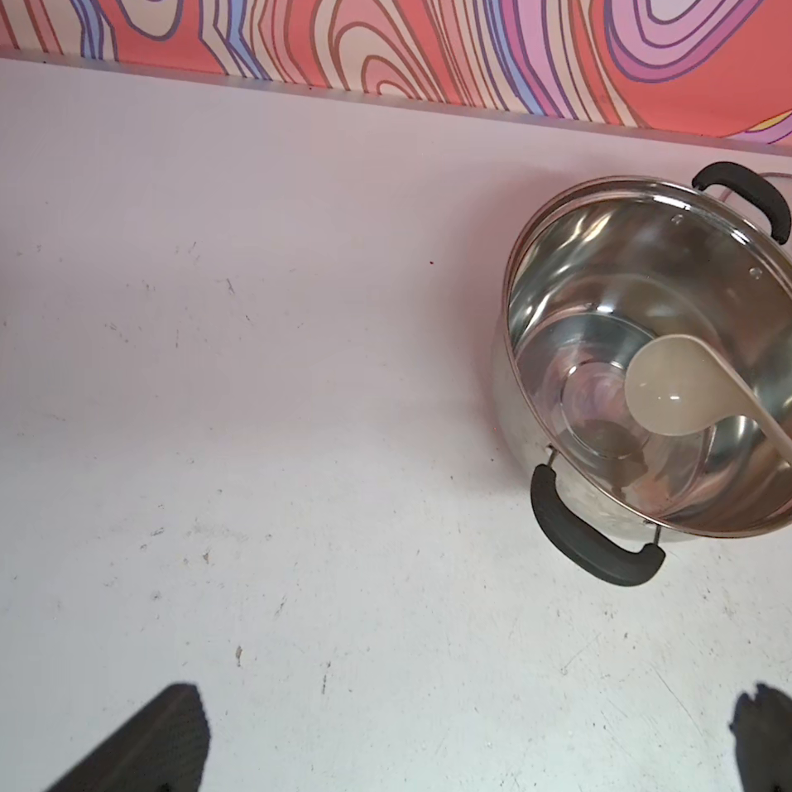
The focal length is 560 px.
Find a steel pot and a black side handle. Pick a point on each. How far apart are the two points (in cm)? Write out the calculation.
Steel pot: pixel (638, 261), depth ≈ 46.9 cm
Black side handle: pixel (721, 175), depth ≈ 44.7 cm
Gap in the image plane ≈ 8.4 cm
Depth gap = 46.9 - 44.7 = 2.2 cm
Straight-line distance = √(gap in the image plane² + depth gap²) = √(8.4² + 2.2²) = 8.7 cm
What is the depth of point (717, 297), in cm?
46.9
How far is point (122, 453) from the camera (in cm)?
38.1
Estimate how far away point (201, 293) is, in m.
0.439
